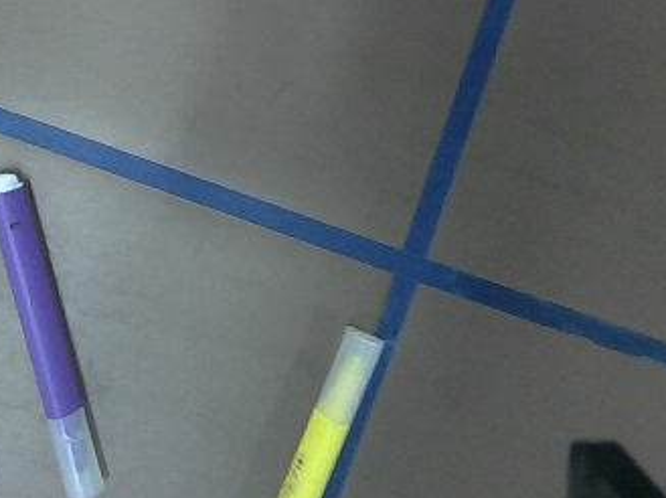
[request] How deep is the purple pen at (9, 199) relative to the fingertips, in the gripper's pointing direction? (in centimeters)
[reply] 20.4 centimeters
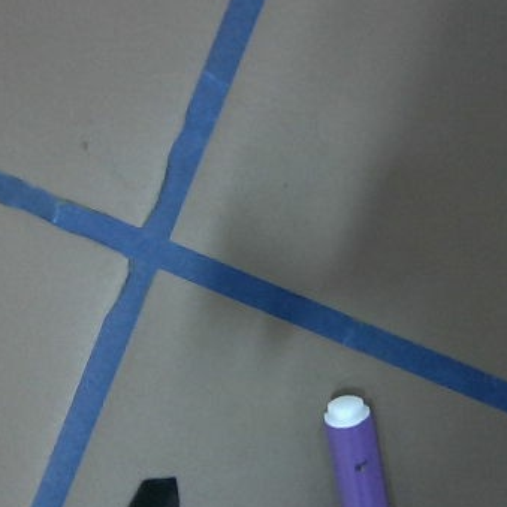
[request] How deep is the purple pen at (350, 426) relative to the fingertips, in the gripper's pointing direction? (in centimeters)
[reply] 5.7 centimeters
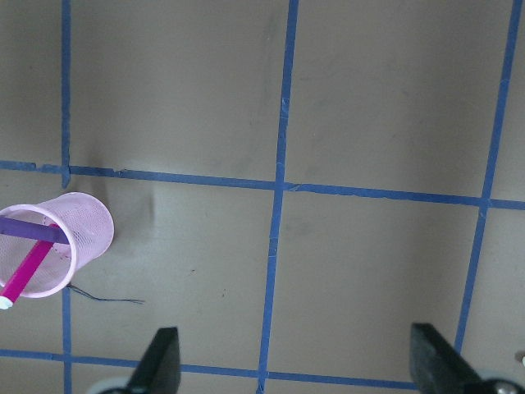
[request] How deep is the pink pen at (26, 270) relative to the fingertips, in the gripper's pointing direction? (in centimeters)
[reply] 18.7 centimeters
